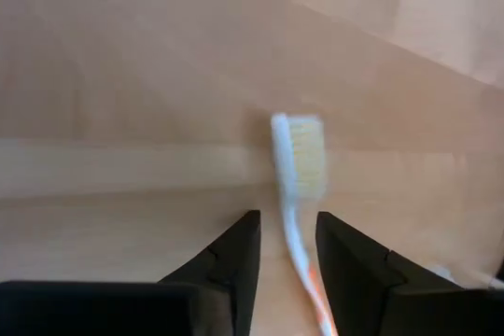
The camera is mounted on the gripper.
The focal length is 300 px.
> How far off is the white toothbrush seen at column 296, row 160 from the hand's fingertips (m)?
0.025
